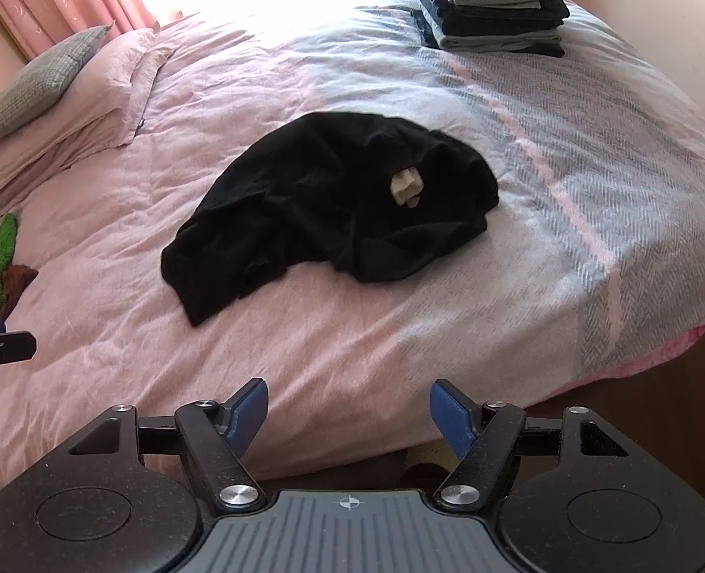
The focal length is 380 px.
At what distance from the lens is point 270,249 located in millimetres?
465

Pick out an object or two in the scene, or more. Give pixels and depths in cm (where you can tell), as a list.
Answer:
- brown garment [17, 287]
- small white label [407, 184]: 42.6 cm
- crumpled black garment [320, 210]: 45.1 cm
- pink bed [350, 341]: 40.4 cm

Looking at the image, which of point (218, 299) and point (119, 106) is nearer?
point (218, 299)

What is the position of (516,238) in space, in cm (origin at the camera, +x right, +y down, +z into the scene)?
(19.8, -5.9, 42.4)

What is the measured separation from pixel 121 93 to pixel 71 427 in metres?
0.72

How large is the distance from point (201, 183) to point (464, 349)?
0.49m

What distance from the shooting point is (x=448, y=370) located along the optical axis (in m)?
0.38

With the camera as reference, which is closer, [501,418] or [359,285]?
[501,418]

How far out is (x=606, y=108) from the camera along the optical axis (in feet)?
1.62

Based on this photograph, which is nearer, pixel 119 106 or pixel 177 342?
pixel 177 342

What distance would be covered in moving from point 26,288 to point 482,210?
881 mm

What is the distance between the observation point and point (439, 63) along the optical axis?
0.63 meters

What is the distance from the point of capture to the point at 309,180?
45.8 centimetres

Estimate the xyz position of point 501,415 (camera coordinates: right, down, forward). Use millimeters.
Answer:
(38, 33, 87)

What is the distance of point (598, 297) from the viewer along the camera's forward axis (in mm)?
364

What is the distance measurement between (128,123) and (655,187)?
3.493ft

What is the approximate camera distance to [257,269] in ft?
1.50

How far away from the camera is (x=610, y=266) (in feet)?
1.20
